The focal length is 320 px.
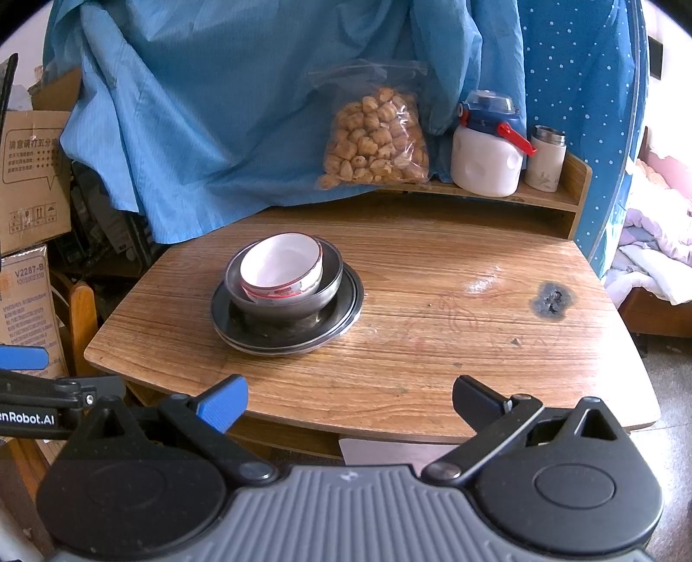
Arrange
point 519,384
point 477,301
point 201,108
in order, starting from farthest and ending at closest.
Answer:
1. point 201,108
2. point 477,301
3. point 519,384

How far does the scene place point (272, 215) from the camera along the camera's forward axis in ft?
1.837

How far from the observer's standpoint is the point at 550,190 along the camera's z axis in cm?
46.6

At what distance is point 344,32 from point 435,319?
459mm

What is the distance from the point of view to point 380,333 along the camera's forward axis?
0.343 meters

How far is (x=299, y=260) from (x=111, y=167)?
1.040ft

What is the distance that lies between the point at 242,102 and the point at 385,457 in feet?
1.785

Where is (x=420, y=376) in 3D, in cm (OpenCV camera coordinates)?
(6.9, 7.7, 30.0)

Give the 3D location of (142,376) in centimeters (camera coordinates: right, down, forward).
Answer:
(-23.3, 8.9, 29.8)

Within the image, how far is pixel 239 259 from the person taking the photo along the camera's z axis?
0.350 meters

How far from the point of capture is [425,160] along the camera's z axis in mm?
454

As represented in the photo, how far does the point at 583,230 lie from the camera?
21.29 inches

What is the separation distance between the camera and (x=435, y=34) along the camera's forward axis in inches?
12.84

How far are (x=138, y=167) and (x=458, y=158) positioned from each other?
49.3 centimetres

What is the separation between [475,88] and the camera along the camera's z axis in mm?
399

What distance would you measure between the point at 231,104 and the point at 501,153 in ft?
1.418

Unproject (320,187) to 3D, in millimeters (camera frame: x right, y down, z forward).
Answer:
(-46, -171, 477)

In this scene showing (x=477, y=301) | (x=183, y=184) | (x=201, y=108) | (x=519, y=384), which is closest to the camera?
(x=519, y=384)

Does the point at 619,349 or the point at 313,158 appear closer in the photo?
the point at 619,349

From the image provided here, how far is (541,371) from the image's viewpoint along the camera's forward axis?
29.1 cm

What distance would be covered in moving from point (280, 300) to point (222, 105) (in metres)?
0.376

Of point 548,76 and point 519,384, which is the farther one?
point 548,76

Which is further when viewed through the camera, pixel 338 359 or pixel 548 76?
pixel 548 76
